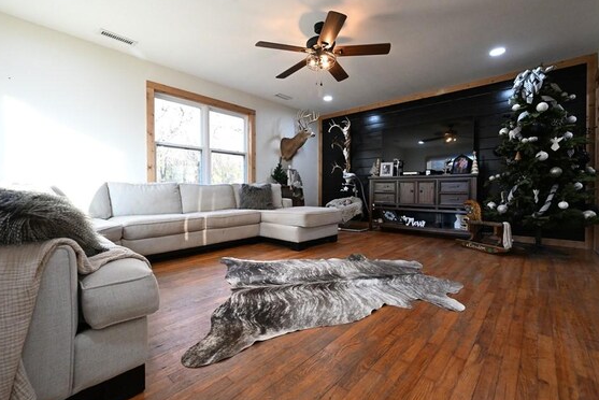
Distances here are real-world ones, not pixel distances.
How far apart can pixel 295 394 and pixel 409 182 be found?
13.8 feet

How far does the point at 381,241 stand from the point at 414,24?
9.23 feet

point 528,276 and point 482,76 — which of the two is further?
point 482,76

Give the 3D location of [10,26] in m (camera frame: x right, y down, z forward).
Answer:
(-2.98, -1.79, 2.62)

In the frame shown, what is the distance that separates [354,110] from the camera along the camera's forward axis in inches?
222

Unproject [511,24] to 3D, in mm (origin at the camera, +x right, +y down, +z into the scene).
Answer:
(2240, -1861, 2691)

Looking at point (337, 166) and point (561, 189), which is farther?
point (337, 166)

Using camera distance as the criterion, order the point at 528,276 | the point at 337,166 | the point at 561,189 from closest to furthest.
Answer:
the point at 528,276 < the point at 561,189 < the point at 337,166

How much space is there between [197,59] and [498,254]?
4.60 meters

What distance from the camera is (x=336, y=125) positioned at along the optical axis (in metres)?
5.85

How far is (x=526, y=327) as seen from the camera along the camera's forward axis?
4.99 ft

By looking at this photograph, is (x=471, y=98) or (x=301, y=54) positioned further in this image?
(x=471, y=98)

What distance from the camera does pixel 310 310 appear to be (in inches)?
67.6

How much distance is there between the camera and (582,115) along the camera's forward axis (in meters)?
3.42

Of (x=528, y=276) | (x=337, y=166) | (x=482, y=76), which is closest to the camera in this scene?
(x=528, y=276)

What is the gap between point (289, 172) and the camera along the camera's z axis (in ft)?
17.3

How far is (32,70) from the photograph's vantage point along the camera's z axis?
2767 mm

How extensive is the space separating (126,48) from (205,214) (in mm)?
2348

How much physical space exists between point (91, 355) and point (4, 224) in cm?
51

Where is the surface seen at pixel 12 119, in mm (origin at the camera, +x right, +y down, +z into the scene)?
(-2971, -834, 2666)

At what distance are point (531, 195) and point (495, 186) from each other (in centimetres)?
90

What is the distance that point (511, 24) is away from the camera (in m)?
2.69

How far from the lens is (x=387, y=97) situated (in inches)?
196
